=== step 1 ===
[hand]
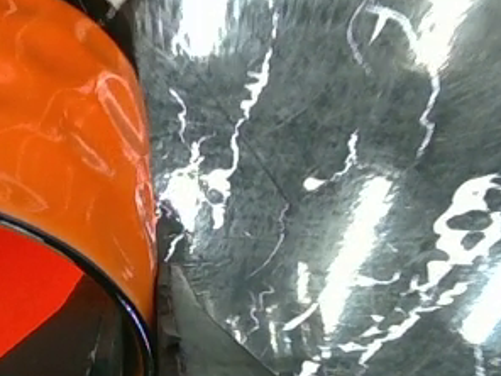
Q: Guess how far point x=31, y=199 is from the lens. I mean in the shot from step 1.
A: 9.5 cm
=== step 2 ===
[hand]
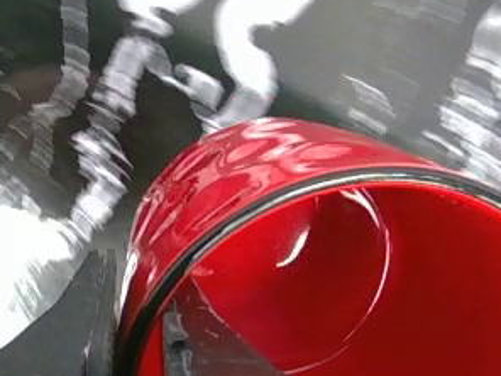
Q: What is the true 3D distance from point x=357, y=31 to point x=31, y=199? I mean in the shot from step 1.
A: 11.7 cm
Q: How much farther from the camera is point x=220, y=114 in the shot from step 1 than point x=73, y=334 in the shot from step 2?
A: 10.2 cm
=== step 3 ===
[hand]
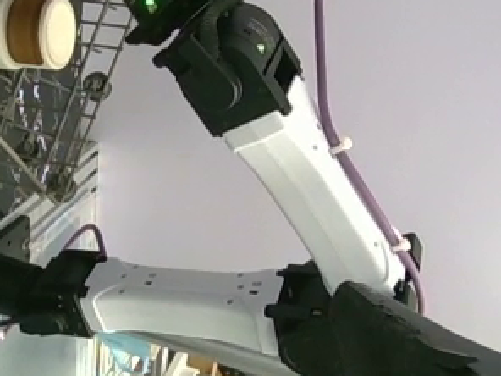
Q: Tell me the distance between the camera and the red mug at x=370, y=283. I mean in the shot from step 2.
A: 19.6 cm
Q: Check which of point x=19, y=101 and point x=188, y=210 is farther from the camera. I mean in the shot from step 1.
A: point x=188, y=210
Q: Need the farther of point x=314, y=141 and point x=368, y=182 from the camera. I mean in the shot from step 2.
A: point x=314, y=141
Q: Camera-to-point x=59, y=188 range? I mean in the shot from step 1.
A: 10.1 cm
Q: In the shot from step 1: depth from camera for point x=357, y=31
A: 18.5 cm
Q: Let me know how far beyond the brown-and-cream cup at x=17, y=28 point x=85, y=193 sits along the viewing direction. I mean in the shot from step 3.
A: 41.7 cm
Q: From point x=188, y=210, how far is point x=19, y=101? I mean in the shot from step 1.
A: 11.5 cm
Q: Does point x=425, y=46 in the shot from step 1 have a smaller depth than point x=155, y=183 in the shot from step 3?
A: yes
